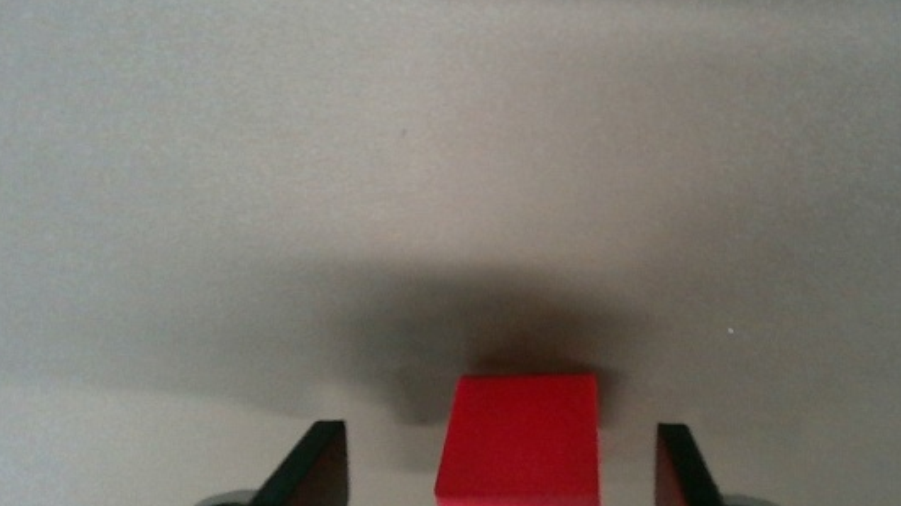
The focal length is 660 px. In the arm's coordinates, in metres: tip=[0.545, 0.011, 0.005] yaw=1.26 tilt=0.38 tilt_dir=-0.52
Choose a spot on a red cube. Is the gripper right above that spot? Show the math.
Red cube: pixel (520, 478)
Where the gripper would land: (500, 475)
Offset right in the image ≈ 0.008 m
Offset up in the image ≈ 0.024 m
Image right, in the arm's axes = (cos(yaw), sin(yaw)) = (cos(1.26), sin(1.26)) = (0.306, 0.952)
Image up, in the arm's axes = (-sin(yaw), cos(yaw)) = (-0.952, 0.306)
Move = offset right × image right + offset up × image up = 0.008 × (0.306, 0.952) + 0.024 × (-0.952, 0.306) = (-0.020, 0.015) m
Target = tip + move = (0.545, 0.011) + (-0.020, 0.015) = (0.525, 0.026) m
Distance to move = √((-0.020)² + 0.015²) = 0.025 m
Lined up (within 0.02 m)? 0.025 ≥ 0.02, so no
